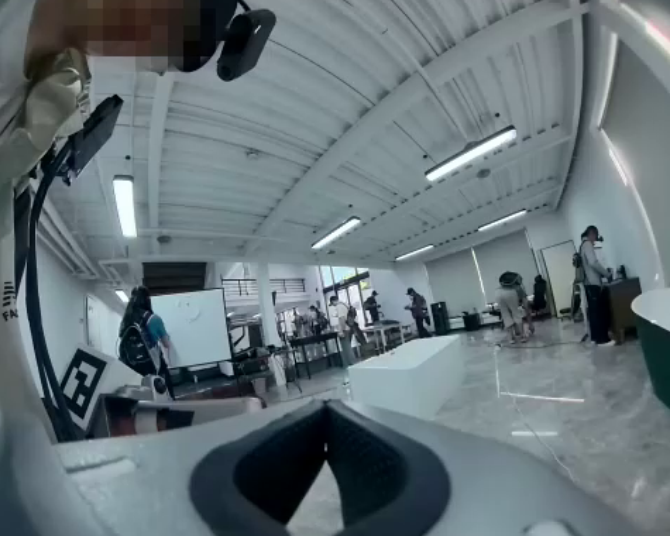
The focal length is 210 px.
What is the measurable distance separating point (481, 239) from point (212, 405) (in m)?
5.786

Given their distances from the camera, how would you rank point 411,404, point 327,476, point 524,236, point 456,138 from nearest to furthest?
1. point 327,476
2. point 411,404
3. point 456,138
4. point 524,236

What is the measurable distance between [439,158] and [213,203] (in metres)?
3.167

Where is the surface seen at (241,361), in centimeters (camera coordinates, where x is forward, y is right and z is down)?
(261.9, -129.6, 128.3)

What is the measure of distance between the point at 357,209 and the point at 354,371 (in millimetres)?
2725

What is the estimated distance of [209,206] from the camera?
8.996 ft

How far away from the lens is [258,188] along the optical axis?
2.689 m

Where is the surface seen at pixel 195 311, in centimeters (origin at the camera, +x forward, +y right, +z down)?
(220.3, -165.4, 47.8)

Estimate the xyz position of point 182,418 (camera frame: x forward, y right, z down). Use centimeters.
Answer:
(12.1, -12.2, 11.6)

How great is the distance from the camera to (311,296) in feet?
16.777

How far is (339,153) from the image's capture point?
217.2 cm

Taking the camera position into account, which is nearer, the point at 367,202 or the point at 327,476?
the point at 327,476

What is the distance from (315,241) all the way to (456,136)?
280.1cm

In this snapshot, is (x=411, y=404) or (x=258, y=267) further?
(x=258, y=267)

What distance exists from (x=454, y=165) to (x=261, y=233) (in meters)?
3.011

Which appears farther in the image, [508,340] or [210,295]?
[508,340]

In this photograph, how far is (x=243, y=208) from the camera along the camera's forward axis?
9.876 ft

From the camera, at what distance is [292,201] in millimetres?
2806

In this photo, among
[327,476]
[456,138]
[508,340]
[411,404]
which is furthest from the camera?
[508,340]

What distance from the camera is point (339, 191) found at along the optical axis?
313.7cm

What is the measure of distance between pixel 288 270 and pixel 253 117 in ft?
12.414

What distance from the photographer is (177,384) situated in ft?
10.397

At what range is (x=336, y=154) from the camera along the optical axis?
219.8cm
